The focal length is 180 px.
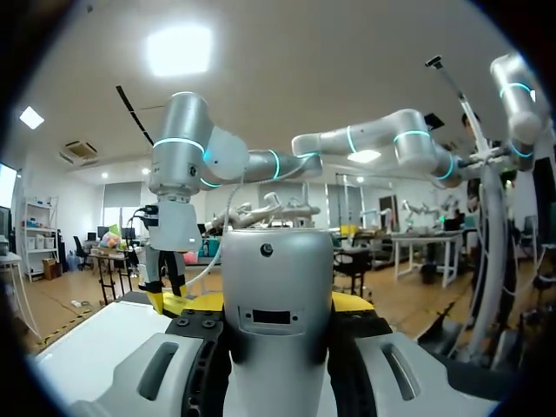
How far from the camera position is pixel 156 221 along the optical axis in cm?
22.9

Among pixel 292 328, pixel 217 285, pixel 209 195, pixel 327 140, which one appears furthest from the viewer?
pixel 209 195

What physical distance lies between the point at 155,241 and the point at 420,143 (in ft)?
2.092

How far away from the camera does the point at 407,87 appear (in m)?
1.528

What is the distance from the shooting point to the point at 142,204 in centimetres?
411.9

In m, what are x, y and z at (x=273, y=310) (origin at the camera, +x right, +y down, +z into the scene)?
(-0.004, 0.043, 0.075)

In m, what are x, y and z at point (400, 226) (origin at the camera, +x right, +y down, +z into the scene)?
(3.874, 0.375, 5.114)

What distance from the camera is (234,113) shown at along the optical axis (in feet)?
7.613

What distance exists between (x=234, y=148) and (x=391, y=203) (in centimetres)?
626.3

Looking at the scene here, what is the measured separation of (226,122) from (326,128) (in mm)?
1655

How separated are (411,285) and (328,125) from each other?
2946 mm

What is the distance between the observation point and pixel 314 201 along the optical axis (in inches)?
231.86

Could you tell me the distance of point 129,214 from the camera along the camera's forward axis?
3.885 m

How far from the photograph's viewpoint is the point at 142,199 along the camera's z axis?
4.107 metres

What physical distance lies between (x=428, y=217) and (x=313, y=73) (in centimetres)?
337.7

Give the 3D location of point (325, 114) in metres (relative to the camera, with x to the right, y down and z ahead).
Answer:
(0.654, -1.526, 2.442)

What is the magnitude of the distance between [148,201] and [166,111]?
17.221 ft

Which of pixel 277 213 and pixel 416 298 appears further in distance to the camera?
pixel 416 298

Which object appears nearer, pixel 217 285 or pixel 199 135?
pixel 199 135

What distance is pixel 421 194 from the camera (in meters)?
4.075

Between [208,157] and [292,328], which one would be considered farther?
[208,157]

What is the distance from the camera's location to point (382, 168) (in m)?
4.616

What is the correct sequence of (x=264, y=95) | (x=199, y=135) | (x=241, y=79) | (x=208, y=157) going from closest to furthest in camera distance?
1. (x=199, y=135)
2. (x=208, y=157)
3. (x=241, y=79)
4. (x=264, y=95)
